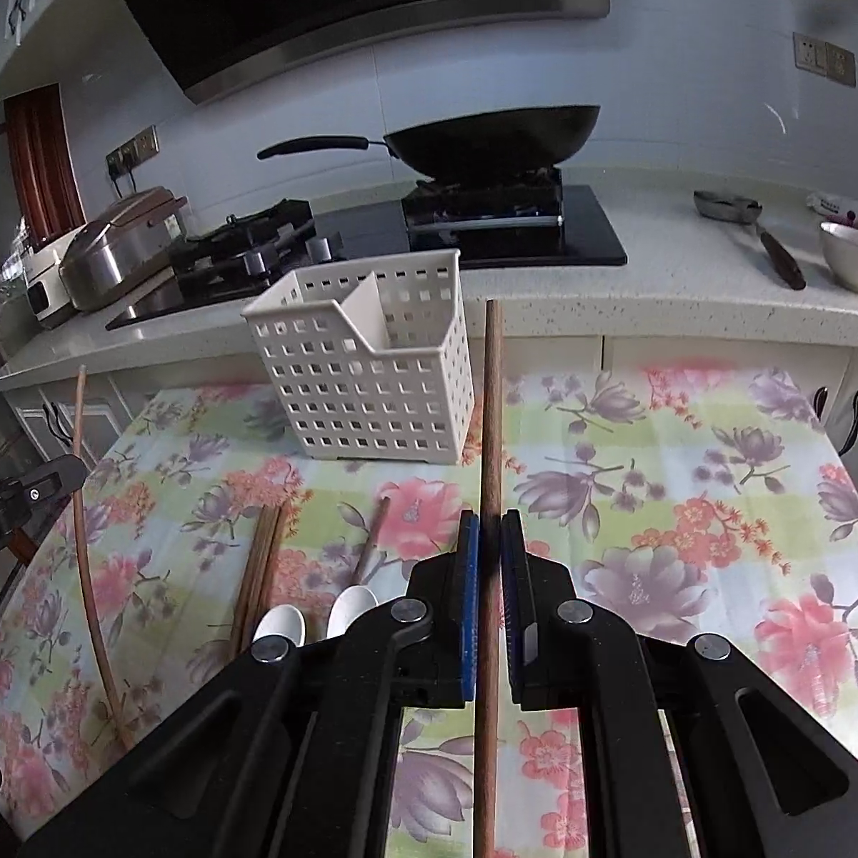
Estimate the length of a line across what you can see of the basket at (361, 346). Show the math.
Actual size ≈ 16.3 cm
Edge pixels: (348, 261), (369, 459)
Size in pixels = √((369 - 348)² + (459 - 261)²) = 199 px
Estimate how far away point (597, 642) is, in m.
0.065
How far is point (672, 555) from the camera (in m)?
0.259
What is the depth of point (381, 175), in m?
0.842
